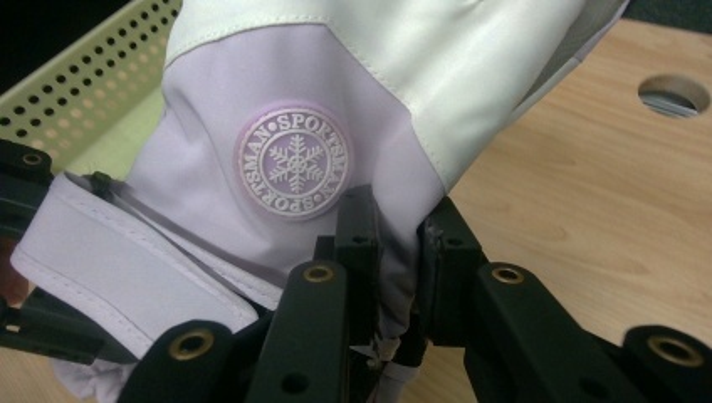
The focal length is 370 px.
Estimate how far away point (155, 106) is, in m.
0.408
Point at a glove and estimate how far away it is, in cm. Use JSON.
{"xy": [335, 96], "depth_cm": 7.9}
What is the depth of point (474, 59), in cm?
7.7
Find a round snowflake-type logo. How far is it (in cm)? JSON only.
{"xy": [293, 150], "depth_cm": 8.0}
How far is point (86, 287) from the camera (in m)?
0.084
